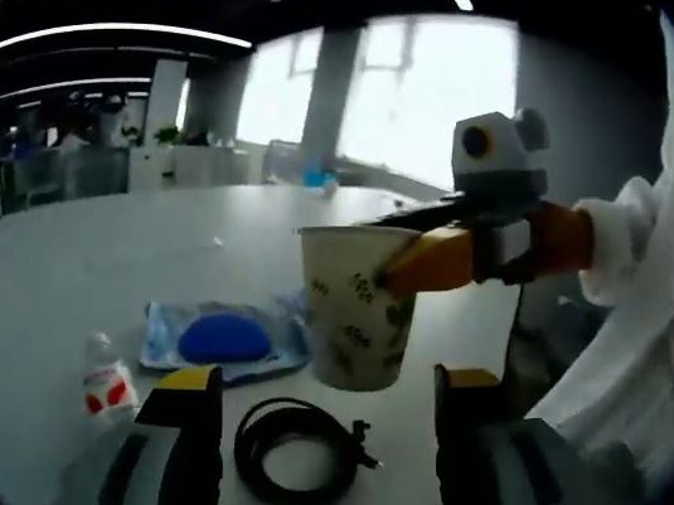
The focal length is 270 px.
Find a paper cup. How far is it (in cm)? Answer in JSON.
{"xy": [358, 325], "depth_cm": 12.1}
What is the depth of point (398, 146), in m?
2.349
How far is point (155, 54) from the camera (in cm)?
329.4
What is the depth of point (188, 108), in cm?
487.7
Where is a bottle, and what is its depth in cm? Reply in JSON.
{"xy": [111, 397], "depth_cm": 13.8}
